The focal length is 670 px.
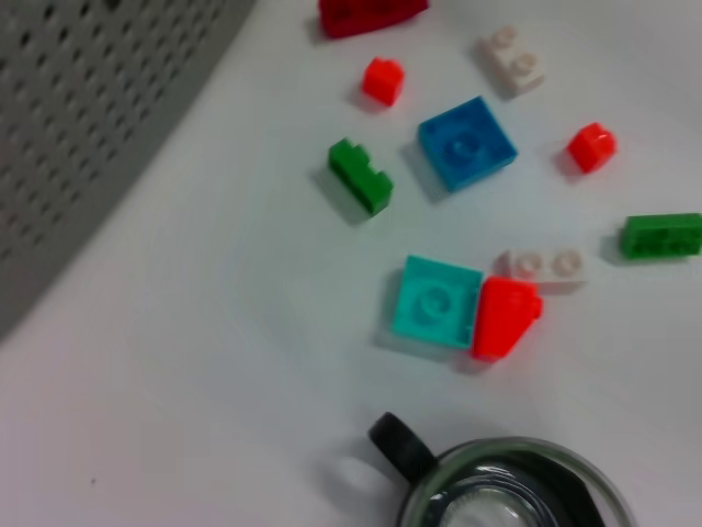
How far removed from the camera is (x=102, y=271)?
0.276 m

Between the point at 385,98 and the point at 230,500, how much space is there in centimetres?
18.0

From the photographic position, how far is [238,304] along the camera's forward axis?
272 mm

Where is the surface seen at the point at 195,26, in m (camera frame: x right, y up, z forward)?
(-0.057, 0.093, 0.261)

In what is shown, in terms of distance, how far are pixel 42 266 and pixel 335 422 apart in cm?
12.5

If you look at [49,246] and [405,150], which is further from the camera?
[405,150]

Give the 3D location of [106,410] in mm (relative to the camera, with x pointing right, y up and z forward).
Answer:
(-91, -55, 260)

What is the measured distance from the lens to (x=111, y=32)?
214 mm

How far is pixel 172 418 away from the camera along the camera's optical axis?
10.20 inches

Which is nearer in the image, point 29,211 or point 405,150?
point 29,211

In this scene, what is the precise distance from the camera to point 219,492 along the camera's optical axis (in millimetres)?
251

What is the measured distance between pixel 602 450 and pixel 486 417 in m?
0.045

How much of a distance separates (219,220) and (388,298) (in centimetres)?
7.9

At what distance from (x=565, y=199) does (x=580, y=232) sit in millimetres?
16

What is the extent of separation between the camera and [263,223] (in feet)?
0.929

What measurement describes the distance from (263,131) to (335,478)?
0.151 metres

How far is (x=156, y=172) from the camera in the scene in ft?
0.946

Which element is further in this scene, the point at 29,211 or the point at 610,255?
the point at 610,255

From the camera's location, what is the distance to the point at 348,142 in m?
0.279

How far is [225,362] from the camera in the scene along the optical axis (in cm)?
26.5

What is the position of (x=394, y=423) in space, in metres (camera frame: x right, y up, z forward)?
(0.017, -0.053, 0.230)
